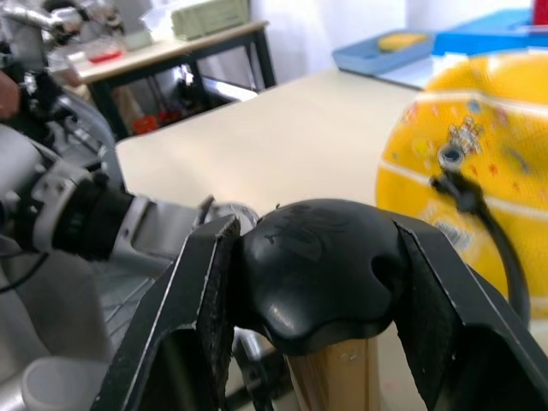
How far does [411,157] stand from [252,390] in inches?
6.91

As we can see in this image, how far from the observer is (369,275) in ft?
0.222

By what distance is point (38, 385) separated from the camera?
1.047ft

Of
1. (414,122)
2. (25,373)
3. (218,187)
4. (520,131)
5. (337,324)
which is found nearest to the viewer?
(337,324)

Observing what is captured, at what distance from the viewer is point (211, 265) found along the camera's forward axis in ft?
0.225

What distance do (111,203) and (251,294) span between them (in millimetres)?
203

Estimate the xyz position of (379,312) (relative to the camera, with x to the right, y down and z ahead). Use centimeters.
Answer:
(2.0, 2.1, 6.4)

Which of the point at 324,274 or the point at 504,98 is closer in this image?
the point at 324,274

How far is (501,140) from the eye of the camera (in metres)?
0.187

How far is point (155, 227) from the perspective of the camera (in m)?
0.243

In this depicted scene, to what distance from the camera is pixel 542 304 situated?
0.512 feet

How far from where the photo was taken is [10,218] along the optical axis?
0.703 feet

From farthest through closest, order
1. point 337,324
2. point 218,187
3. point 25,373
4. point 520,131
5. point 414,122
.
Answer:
point 218,187, point 25,373, point 414,122, point 520,131, point 337,324

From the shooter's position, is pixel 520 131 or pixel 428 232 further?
pixel 520 131

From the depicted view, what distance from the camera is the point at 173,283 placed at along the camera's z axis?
6.4 centimetres

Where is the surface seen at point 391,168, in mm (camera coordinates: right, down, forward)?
(82, -23, 231)

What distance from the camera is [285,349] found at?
64 millimetres

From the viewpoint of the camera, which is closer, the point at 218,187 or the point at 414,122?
the point at 414,122

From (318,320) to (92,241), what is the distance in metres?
0.215

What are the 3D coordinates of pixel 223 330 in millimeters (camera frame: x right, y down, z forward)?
(-11, 27, 71)

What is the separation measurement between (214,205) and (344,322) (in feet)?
0.668

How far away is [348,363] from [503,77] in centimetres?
17.8
